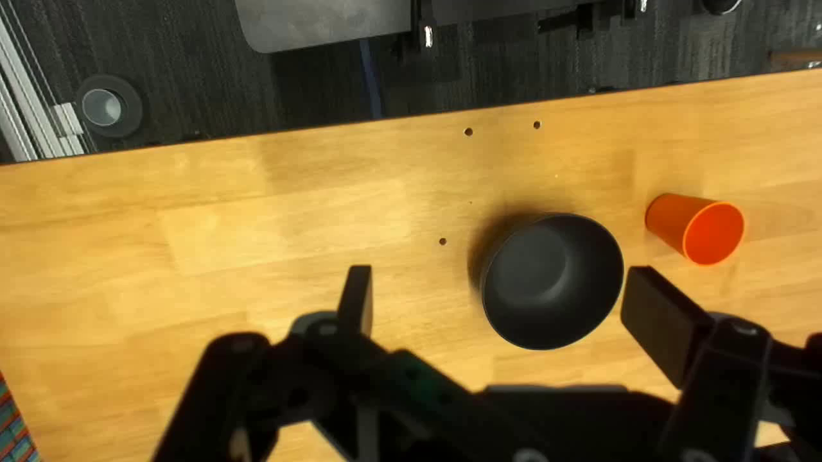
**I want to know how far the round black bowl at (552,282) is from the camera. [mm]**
Relative to the camera, the round black bowl at (552,282) sits at a depth of 605 millimeters.

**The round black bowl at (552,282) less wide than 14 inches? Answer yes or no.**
Yes

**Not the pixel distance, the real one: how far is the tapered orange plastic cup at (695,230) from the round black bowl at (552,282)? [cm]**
The vector from the tapered orange plastic cup at (695,230) to the round black bowl at (552,282) has a length of 19.0 centimeters.

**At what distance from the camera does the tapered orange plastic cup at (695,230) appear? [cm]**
The tapered orange plastic cup at (695,230) is at a depth of 59.7 centimeters.

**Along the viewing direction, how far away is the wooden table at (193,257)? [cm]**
From the viewpoint of this photo, the wooden table at (193,257) is 52.7 centimeters away.

